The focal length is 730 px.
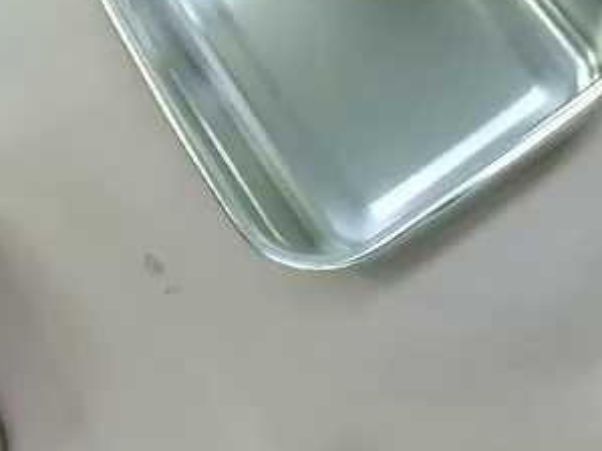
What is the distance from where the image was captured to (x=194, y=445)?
10.06 inches

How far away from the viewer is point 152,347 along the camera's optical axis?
10.53 inches

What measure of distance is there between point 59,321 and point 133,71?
10.5cm

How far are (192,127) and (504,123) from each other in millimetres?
102

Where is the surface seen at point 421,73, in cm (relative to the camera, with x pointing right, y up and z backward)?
(4.1, 5.4, -25.0)

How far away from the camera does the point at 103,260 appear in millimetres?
281

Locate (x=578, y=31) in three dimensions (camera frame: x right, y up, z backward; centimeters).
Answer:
(9.1, 6.7, -22.8)

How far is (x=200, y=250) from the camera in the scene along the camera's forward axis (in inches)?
10.55

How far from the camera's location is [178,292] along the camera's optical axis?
0.27 meters

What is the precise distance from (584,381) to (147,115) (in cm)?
19.1

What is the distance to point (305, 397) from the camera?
24.6 cm

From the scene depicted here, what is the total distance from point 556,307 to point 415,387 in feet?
0.18

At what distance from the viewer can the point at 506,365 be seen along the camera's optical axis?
22.6cm

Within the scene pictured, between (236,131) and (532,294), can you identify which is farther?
(236,131)

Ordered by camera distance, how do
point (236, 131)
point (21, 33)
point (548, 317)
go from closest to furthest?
point (548, 317) → point (236, 131) → point (21, 33)

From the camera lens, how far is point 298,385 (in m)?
0.25

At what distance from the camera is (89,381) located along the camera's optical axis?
0.900ft

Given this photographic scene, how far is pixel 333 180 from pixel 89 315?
110 mm

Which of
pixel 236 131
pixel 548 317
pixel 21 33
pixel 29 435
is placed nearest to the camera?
pixel 548 317

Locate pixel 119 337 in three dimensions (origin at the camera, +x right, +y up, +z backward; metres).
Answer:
(-0.070, -0.041, -0.273)

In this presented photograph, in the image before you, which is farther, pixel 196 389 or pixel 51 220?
pixel 51 220

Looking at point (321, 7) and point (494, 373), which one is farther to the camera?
point (321, 7)

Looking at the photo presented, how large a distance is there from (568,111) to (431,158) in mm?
63
